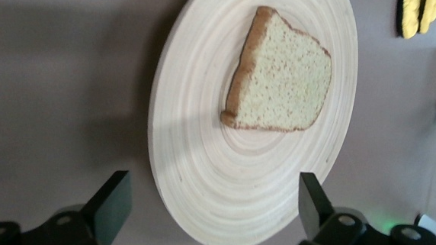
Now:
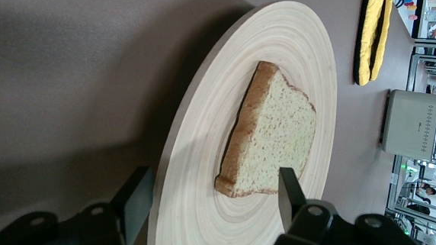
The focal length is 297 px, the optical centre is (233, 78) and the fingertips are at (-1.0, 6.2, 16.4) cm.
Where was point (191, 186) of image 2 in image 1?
[193, 114]
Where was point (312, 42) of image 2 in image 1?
out of view
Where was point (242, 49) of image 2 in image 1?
out of view
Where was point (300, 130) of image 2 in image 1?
[312, 74]
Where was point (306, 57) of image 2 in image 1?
[315, 2]
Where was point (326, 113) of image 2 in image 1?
[346, 59]
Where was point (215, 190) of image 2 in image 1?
[221, 123]
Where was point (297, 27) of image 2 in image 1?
out of view
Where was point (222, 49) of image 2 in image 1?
out of view
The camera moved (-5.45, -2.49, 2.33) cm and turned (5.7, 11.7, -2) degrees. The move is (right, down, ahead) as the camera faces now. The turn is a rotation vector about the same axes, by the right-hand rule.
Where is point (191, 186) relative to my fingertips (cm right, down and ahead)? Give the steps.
Match in image 1: (193, 114)
Lens distortion: small
With the camera's turn undone = (193, 114) rotated by (-5.7, -11.7, 2) degrees = (125, 145)
Shift in x = 125 - 191 = -66 px
Pixels from centre = 125 - 233 = -108 px
Depth = (focal length * move right - pixels from centre * move ahead) / shift = (297 * (-5.45) - (-108) * 2.33) / (-66) = (-1618.65 - (-251.64)) / (-66) = -1367.01 / (-66) = 20.7 cm
Right of the camera = (x - centre x) * depth / focal length = (191 - 233) * 20.7 / 297 = -2.9 cm
Down from the camera = (y - centre y) * depth / focal length = (186 - 78) * 20.7 / 297 = 7.5 cm
From the fingertips = (right, down, depth) - fingertips = (-2.9, 7.5, 20.7) - (-1.0, 6.2, 16.4) = (-1.9, 1.3, 4.3) cm
If I closed now, would that point be between the fingertips? no
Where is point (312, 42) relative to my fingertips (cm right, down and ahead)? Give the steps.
Match in image 1: out of view, so can't triangulate
Depth by eye ~ 31.7 cm
Right of the camera = (x - centre x) * depth / focal length = (312 - 233) * 31.7 / 297 = 8.4 cm
Down from the camera = (y - centre y) * depth / focal length = (42 - 78) * 31.7 / 297 = -3.8 cm
From the fingertips = (right, down, depth) - fingertips = (8.4, -3.8, 31.7) - (-1.0, 6.2, 16.4) = (9.4, -10.0, 15.3) cm
If I closed now, would that point be between the fingertips? no
